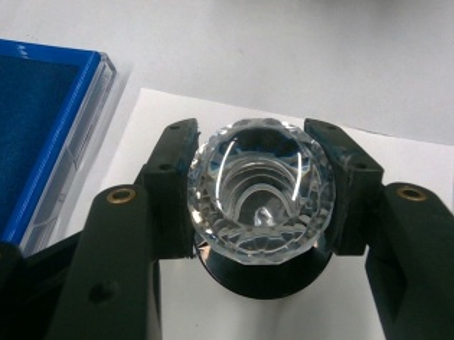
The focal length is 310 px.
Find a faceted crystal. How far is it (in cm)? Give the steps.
Position in the image: (261, 185)
Endpoints: (260, 120), (260, 264)
Apparent size = 264 − 120 = 144 px
Actual size ≈ 4.4 cm
Depth = focal length × actual size ÷ apparent size = 310 × 4.4 ÷ 144 = 9.5 cm
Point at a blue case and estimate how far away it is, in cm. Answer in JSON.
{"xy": [13, 98], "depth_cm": 14.4}
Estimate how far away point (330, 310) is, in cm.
11.6
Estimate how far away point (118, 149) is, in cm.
14.7
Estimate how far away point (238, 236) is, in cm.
8.7
